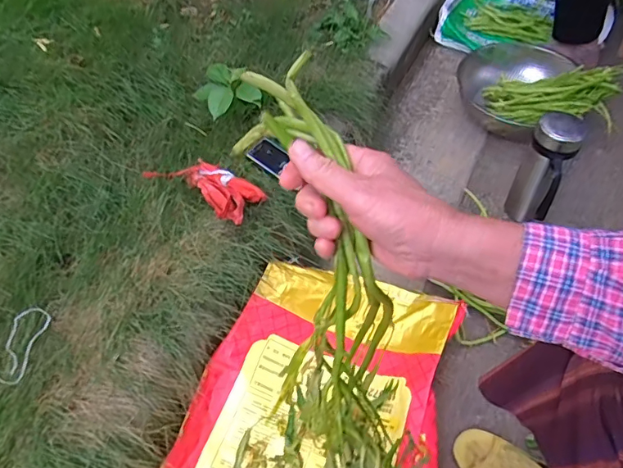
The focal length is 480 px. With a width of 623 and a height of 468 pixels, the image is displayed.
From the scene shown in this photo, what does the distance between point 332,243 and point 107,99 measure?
2.967ft

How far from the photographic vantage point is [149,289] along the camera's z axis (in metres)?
0.727

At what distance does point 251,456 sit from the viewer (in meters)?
0.728

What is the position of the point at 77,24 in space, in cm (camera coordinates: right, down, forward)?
(-55.9, -50.3, 119.7)

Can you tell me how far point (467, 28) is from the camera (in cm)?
136.9

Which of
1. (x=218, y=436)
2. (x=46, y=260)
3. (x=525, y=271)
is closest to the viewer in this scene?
(x=525, y=271)

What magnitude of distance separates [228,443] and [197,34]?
3.358 ft

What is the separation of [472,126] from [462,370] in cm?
60.8

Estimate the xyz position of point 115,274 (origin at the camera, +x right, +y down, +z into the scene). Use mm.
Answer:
(-310, 65, 783)

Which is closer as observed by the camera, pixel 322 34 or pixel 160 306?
pixel 160 306

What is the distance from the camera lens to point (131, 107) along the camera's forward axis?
1.074 m

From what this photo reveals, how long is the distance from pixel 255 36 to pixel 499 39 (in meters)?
0.680

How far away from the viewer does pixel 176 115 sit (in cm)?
106.3

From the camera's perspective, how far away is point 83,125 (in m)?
1.035

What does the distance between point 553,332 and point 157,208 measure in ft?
2.360

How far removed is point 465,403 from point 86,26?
1189 mm

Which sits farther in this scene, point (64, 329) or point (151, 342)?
point (64, 329)

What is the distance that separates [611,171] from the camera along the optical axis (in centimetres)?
103.8

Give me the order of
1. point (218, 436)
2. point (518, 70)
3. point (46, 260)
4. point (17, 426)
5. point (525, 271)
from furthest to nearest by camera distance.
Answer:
1. point (518, 70)
2. point (46, 260)
3. point (218, 436)
4. point (17, 426)
5. point (525, 271)

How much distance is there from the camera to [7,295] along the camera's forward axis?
782 mm

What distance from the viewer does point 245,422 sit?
2.433ft

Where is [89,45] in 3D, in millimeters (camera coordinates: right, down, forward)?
(-527, -450, 1189)

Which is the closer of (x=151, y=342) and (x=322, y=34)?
(x=151, y=342)
